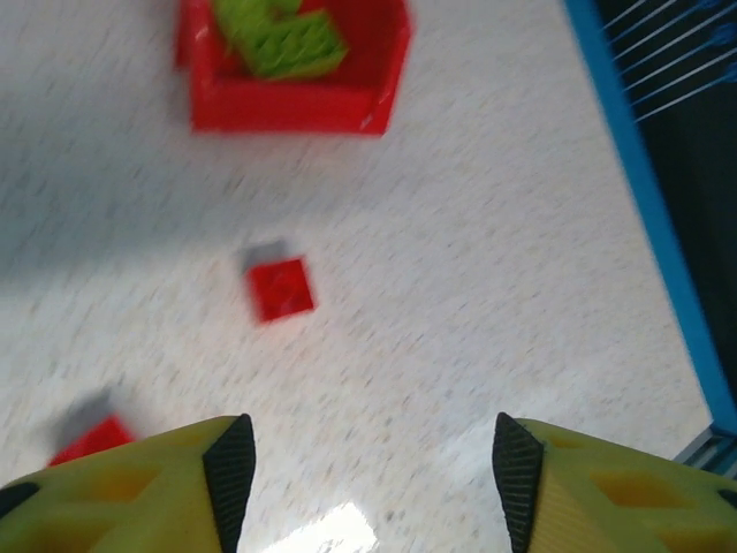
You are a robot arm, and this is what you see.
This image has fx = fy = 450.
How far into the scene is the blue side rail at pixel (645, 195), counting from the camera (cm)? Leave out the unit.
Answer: 47.5
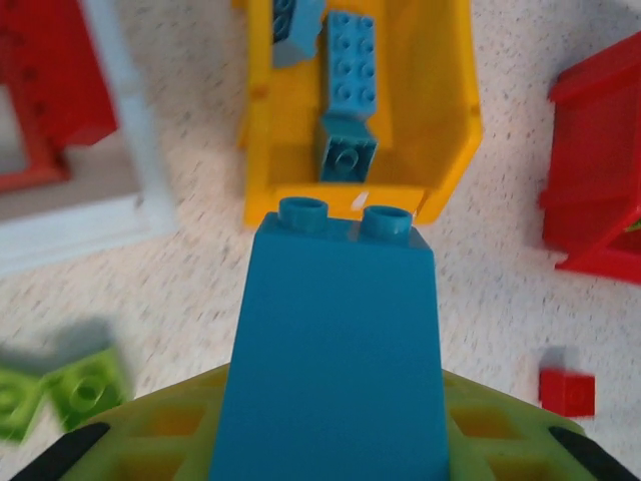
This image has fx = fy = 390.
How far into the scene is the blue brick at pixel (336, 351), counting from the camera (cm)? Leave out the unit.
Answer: 5.8
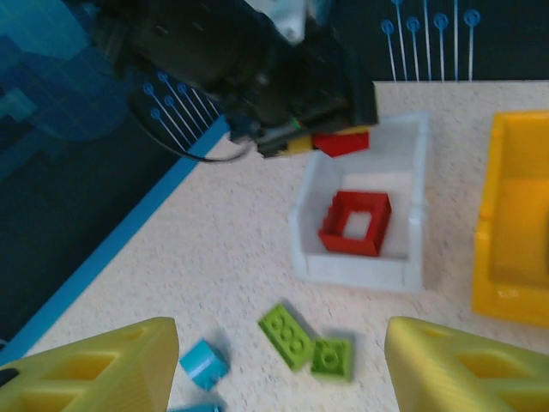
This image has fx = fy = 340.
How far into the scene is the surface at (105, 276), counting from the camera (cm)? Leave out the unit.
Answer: 50.9
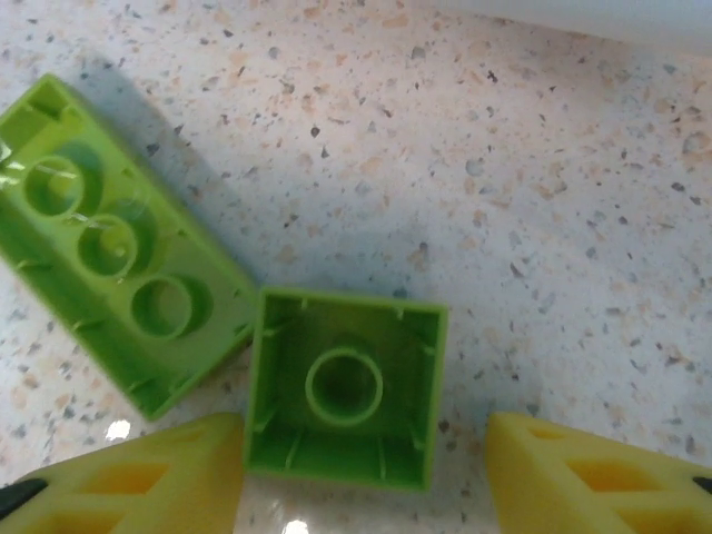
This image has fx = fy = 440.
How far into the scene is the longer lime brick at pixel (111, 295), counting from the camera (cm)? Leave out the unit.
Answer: 8.9
